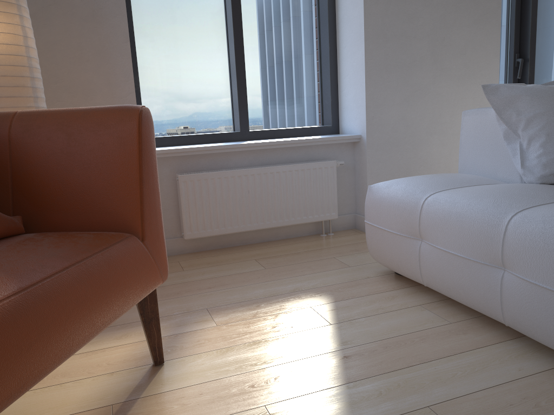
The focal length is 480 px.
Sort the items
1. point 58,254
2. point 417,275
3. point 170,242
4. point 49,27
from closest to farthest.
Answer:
point 58,254 < point 417,275 < point 49,27 < point 170,242

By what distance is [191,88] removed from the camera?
2.92 m

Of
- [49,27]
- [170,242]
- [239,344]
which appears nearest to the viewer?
[239,344]

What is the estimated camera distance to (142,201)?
1.34 m

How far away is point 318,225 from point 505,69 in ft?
6.72

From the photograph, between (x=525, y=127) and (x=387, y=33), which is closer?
(x=525, y=127)

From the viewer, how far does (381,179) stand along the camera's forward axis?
9.67 ft

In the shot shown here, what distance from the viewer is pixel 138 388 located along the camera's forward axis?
1.37m

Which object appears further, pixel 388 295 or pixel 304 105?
pixel 304 105

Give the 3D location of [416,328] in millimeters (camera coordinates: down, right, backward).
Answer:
(415, 480, -1646)

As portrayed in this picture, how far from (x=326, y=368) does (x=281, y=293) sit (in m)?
0.65

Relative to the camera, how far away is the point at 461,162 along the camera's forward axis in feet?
7.69

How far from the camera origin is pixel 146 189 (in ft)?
4.44

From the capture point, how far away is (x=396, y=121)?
2.92 metres

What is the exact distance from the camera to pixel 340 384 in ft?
4.37

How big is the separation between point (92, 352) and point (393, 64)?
2.25 m

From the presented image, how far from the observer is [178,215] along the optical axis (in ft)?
8.85

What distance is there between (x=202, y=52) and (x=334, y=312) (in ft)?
6.08

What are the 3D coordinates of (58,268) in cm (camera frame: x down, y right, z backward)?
(13, -46, -102)

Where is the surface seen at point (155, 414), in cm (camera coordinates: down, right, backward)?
(54, -32, -124)

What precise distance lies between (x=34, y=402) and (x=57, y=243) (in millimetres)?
509

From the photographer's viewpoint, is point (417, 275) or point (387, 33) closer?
point (417, 275)

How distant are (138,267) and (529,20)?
3581 millimetres
